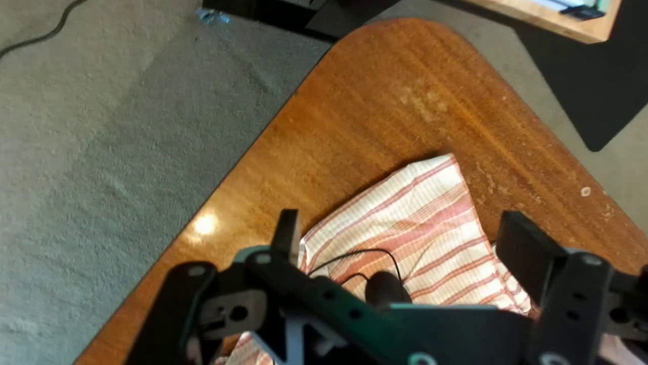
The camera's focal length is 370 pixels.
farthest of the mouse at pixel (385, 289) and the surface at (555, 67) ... surface at (555, 67)
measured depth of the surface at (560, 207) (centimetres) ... 53.4
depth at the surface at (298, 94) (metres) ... 0.432
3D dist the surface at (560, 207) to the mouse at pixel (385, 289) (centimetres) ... 28.4
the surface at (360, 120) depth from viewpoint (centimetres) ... 45.1
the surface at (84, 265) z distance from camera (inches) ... 46.5
